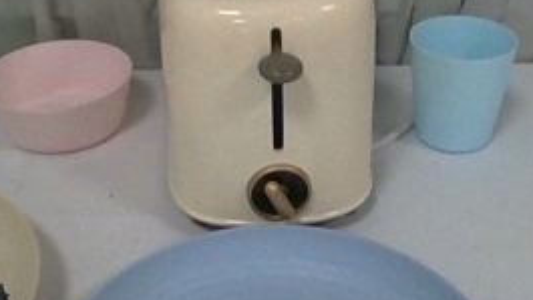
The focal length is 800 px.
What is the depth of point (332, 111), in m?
0.475
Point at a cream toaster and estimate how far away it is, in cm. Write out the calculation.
Pixel: (268, 49)
Edge pixels: (163, 62), (373, 62)
Size in the image = 373 − 163 = 210 px
Real size ≈ 12.4 cm
Depth = focal length × real size ÷ size in the image = 800 × 12.4 ÷ 210 = 47.2 cm
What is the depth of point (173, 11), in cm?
46.1
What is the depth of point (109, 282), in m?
0.442
